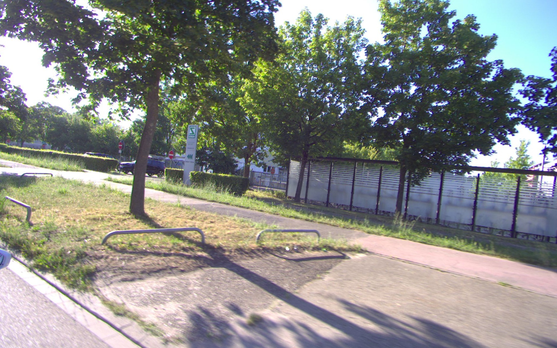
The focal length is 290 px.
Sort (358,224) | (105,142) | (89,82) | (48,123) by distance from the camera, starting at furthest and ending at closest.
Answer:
(48,123) > (105,142) > (358,224) > (89,82)

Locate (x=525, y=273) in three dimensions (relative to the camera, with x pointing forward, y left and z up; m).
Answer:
(5.91, -5.08, -1.83)

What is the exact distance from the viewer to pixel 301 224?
8892 mm

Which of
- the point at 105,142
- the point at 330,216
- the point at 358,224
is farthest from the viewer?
the point at 105,142

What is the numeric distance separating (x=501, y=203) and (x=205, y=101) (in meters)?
13.8

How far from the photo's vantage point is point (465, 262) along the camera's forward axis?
634cm

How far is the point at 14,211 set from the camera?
642 cm

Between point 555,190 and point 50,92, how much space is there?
58.6ft

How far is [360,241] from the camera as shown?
7361 millimetres

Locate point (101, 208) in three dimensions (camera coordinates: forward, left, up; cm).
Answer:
(821, 513, -72)

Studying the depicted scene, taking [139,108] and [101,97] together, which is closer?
[101,97]

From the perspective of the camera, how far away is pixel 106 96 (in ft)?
19.0

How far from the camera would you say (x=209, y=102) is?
722 cm

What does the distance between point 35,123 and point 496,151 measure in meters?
92.9

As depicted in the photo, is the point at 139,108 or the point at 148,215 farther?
the point at 139,108

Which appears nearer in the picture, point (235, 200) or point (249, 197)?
point (235, 200)

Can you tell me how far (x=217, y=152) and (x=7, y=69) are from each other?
19.9 m

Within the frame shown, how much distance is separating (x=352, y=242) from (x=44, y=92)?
7.47 metres

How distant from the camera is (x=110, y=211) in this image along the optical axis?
290 inches

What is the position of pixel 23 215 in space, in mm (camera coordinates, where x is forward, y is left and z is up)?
(5989, 5350, -677)

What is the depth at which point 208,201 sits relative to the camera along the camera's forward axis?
483 inches

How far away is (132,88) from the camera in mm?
6067

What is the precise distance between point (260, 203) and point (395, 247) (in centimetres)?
739
